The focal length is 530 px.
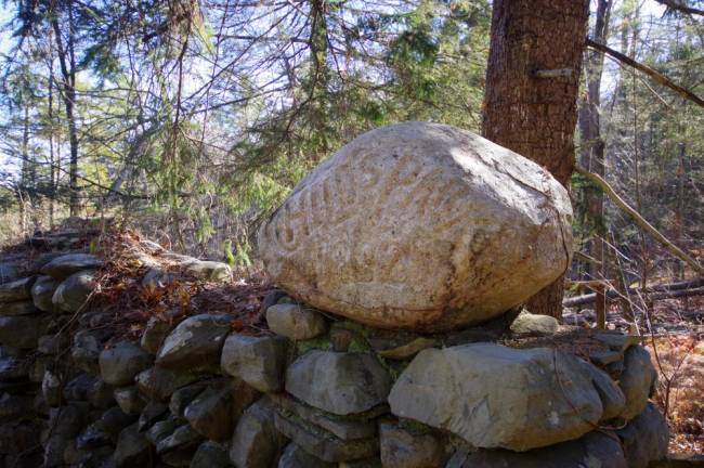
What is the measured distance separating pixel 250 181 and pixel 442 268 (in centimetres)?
360

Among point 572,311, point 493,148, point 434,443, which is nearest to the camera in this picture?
point 434,443

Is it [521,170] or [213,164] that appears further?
[213,164]

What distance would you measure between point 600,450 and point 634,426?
431 mm

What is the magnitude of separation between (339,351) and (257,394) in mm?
531

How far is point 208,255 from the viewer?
7.88 m

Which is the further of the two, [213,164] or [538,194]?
[213,164]

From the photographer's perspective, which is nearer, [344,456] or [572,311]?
[344,456]

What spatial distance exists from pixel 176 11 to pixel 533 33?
2.51 m

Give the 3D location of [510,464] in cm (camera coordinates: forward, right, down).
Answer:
(175, 53, 76)

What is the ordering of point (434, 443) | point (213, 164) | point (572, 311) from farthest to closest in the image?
point (572, 311) → point (213, 164) → point (434, 443)

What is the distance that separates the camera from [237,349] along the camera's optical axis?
2.59 m

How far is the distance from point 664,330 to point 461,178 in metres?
4.60

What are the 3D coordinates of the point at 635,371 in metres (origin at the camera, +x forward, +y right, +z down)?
(2.22, 1.19, 0.58)

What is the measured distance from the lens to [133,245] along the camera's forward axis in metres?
4.19

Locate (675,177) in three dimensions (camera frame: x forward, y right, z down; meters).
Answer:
(12.16, 7.44, -1.31)

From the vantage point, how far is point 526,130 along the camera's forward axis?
3.38 metres

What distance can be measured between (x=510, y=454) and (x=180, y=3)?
3660 millimetres

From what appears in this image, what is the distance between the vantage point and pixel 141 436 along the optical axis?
9.53ft

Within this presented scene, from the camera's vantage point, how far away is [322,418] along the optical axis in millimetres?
2205

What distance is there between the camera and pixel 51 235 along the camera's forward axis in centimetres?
497

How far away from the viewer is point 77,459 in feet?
10.5

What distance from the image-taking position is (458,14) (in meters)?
5.98
